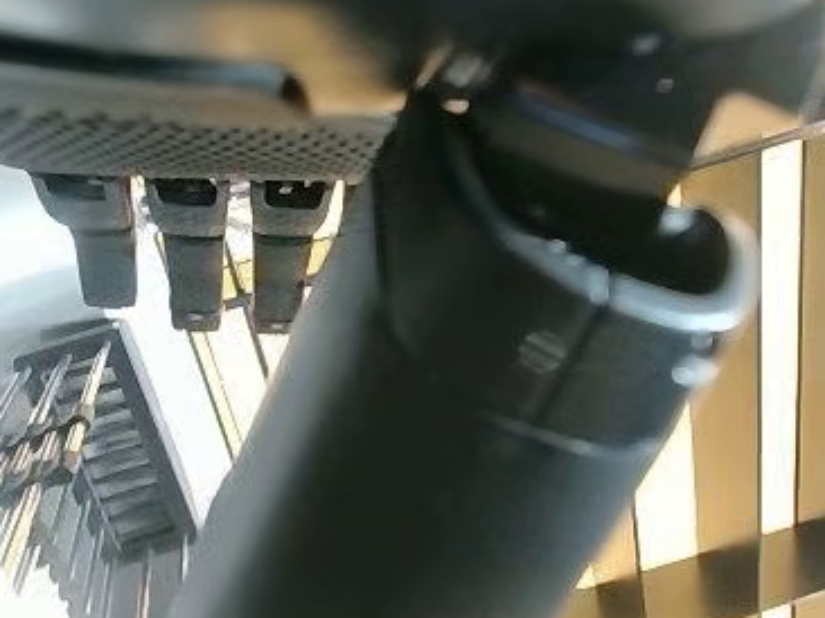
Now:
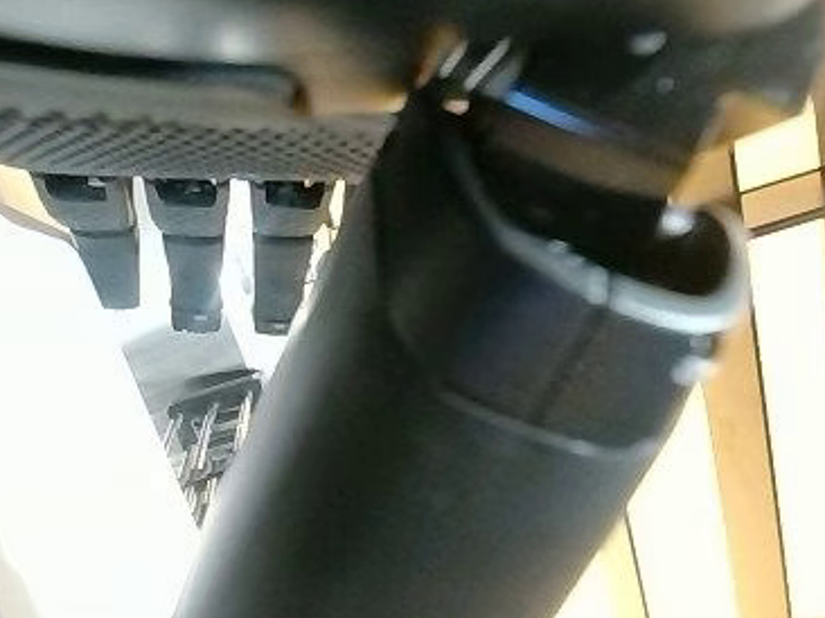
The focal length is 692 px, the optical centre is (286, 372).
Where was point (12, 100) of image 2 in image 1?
on the gripper
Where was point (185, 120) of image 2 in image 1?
on the gripper
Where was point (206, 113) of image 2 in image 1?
on the gripper
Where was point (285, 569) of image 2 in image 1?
on the gripper
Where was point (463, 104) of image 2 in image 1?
on the gripper
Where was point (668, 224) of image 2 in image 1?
on the gripper
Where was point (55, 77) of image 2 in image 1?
on the gripper
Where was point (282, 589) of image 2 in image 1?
on the gripper
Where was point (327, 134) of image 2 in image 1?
on the gripper
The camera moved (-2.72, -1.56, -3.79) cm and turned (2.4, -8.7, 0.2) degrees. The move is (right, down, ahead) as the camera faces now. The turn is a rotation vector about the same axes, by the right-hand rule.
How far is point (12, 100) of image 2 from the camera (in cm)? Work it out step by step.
Match in image 1: it moves with the camera, so can't triangulate
Estimated depth ≈ 6.1 cm
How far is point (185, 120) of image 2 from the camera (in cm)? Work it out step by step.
Match in image 1: it moves with the camera, so can't triangulate
Estimated depth ≈ 6.5 cm
